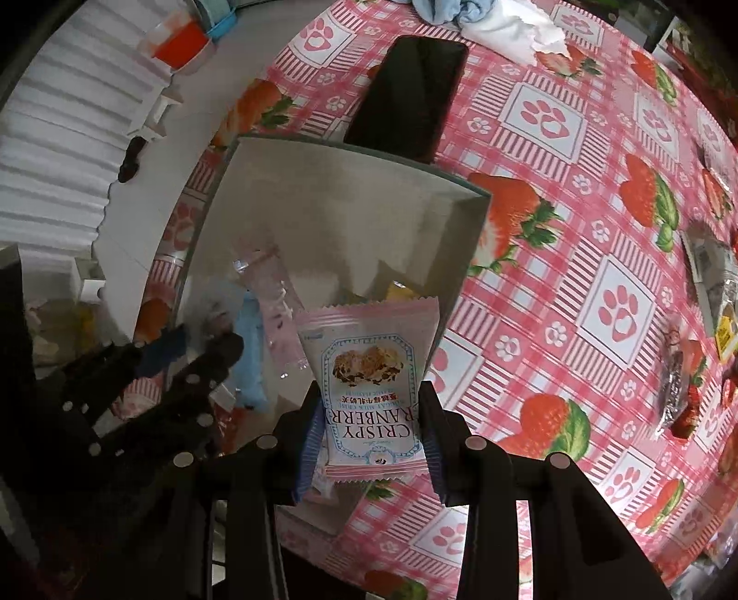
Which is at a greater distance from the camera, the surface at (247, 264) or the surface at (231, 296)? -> the surface at (247, 264)
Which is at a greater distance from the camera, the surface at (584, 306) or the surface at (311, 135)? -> the surface at (311, 135)
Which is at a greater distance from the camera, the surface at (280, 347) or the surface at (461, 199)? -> the surface at (280, 347)
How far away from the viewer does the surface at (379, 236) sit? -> 20.4 centimetres
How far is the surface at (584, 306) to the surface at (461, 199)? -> 12.5 centimetres
